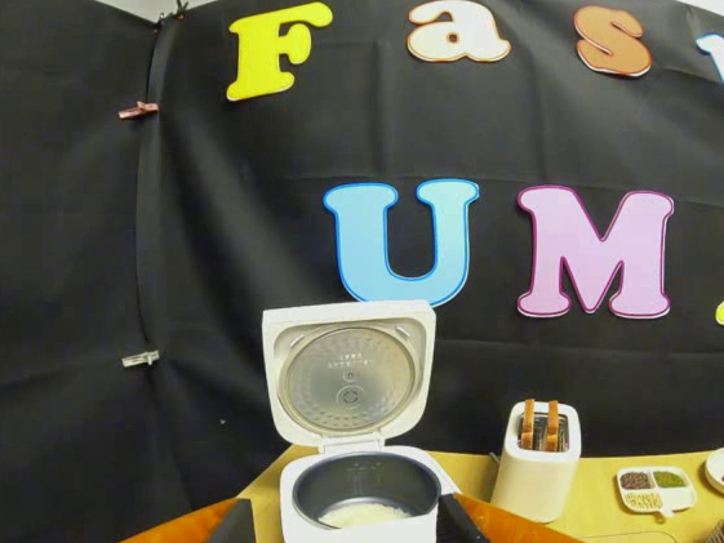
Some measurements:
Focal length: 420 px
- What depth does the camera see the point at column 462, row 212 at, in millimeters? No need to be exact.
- Approx. 844 millimetres.
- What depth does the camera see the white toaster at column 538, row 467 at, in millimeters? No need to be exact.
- Approx. 523 millimetres.
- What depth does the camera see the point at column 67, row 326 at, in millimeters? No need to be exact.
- Approx. 755 millimetres.
